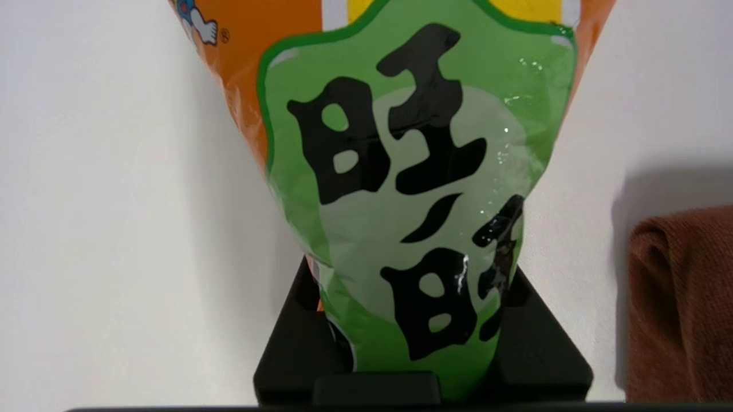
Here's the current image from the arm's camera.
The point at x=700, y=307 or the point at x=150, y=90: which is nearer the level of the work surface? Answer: point at x=150, y=90
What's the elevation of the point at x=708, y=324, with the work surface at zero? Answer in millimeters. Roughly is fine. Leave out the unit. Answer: 40
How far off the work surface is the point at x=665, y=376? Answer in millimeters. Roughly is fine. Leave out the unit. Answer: 17
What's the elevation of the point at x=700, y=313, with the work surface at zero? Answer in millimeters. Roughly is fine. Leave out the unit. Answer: 37
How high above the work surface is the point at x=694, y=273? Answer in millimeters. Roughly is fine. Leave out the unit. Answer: 32
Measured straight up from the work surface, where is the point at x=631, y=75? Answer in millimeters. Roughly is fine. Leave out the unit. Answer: 0
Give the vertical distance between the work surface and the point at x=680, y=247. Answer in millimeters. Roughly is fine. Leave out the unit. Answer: 26
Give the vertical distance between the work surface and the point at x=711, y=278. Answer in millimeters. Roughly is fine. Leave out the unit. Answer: 36
